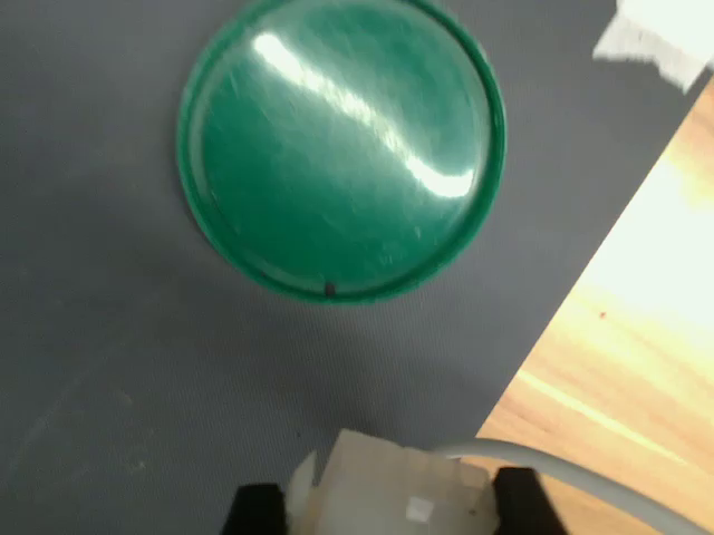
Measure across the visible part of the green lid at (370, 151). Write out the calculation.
True size: about 8.9 cm
Endpoints: (176, 151), (504, 151)
Apparent size = 504 - 176 = 328 px
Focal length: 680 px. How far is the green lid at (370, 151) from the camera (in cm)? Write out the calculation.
Distance = focal length * true size / apparent size = 680 * 8.9 / 328 = 18.5 cm
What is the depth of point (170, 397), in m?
0.199
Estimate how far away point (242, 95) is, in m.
0.182
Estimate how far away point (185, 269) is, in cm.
19.2
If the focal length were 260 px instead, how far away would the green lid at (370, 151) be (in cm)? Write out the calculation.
Distance = focal length * true size / apparent size = 260 * 8.9 / 328 = 7.1 cm
